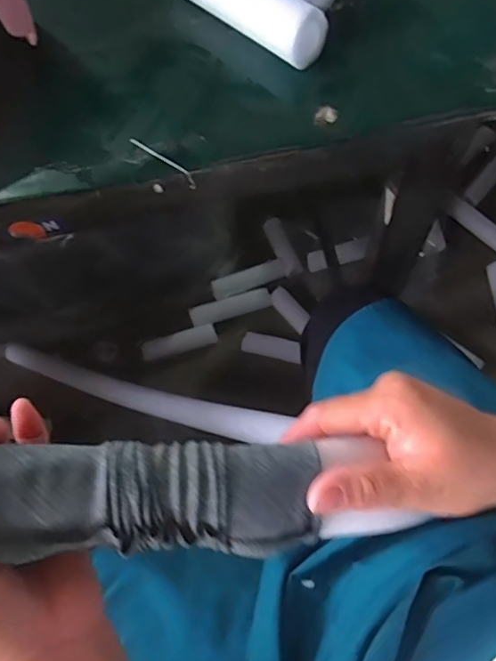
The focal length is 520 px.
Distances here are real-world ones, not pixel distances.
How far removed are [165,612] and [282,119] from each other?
1.384 feet

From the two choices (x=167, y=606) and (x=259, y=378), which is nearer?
(x=167, y=606)

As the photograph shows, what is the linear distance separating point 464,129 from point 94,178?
0.327 m

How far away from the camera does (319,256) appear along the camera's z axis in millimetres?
1145

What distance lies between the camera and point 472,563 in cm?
32.7

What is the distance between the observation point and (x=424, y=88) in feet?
1.474

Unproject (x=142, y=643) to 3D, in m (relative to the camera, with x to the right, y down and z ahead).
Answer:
(-0.085, 0.251, 0.404)

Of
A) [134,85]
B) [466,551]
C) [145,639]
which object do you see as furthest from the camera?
[134,85]

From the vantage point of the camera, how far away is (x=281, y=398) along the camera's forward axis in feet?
3.317

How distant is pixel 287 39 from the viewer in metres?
0.446

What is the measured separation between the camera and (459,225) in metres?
1.202

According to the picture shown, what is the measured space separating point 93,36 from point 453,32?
332 millimetres

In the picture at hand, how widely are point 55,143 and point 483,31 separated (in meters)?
0.391

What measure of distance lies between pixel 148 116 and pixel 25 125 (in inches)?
4.22

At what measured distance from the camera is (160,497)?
22.5 centimetres

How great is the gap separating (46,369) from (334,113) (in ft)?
2.681

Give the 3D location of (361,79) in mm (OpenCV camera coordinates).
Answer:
(98, -215, 452)

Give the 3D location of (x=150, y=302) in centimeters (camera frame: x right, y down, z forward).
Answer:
(-19.9, -5.5, 107.3)

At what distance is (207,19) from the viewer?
49.1 cm

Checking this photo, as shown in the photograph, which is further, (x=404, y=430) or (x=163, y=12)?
(x=163, y=12)

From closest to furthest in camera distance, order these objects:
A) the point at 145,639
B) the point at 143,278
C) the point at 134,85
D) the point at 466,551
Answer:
the point at 466,551 < the point at 145,639 < the point at 134,85 < the point at 143,278

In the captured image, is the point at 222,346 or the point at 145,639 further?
the point at 222,346

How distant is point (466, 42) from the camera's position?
0.468 meters
